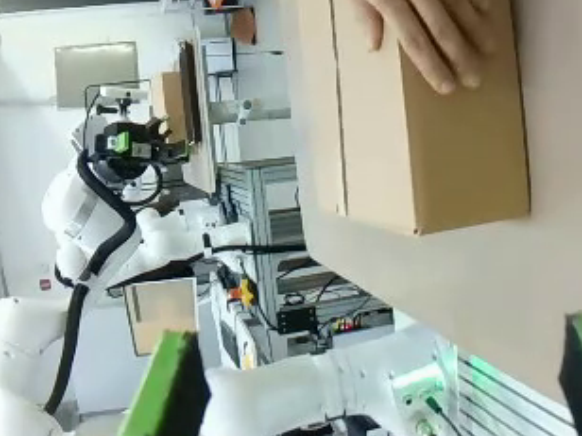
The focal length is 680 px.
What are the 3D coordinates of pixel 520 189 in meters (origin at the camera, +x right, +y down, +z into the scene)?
(0.175, -0.020, 0.500)

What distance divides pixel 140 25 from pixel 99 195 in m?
5.50

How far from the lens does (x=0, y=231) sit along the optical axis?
5.83 meters

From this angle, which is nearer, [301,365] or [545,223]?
[545,223]

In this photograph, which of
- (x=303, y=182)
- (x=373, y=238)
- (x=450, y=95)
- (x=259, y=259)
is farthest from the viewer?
(x=259, y=259)

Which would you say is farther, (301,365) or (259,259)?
(259,259)

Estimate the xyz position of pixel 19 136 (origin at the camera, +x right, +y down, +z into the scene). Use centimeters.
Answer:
(-248.0, -69.0, 586.2)

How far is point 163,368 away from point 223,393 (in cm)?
80.6

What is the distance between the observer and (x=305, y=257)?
2.65 m

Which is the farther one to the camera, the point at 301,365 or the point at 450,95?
the point at 301,365

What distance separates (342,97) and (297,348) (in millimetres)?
2136

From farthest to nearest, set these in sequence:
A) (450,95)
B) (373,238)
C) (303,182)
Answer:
1. (303,182)
2. (373,238)
3. (450,95)

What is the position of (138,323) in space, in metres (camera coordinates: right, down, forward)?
(-0.787, 0.553, 3.452)

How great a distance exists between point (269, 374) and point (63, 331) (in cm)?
36.8

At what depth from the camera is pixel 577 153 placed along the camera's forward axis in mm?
442

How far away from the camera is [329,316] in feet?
8.43

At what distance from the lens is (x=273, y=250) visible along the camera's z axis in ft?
7.73

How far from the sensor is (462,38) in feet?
1.50

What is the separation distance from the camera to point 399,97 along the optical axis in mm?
476

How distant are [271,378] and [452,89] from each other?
0.60 meters

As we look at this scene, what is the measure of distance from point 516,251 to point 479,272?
0.237 feet

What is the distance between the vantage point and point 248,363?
7.999 ft

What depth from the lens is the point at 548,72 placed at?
1.498ft
